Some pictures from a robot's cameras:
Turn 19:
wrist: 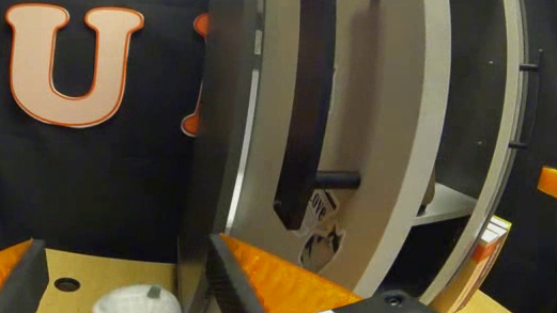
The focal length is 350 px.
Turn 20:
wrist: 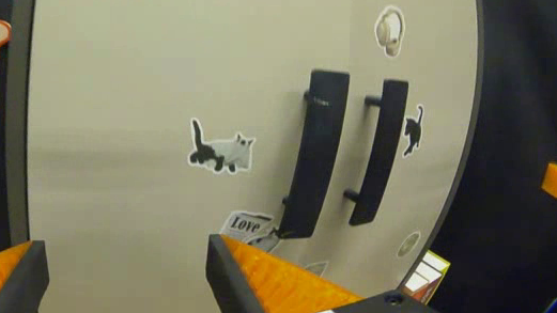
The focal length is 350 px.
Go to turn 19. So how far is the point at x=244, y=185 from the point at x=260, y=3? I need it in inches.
approximately 9.5 in
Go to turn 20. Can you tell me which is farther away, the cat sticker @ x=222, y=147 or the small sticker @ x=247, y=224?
the small sticker
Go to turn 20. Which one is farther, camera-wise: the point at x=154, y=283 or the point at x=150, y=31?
the point at x=154, y=283
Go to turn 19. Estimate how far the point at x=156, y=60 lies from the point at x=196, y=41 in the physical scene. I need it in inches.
approximately 4.3 in
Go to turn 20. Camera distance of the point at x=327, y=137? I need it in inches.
approximately 11.4 in
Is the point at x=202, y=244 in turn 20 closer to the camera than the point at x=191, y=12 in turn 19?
yes
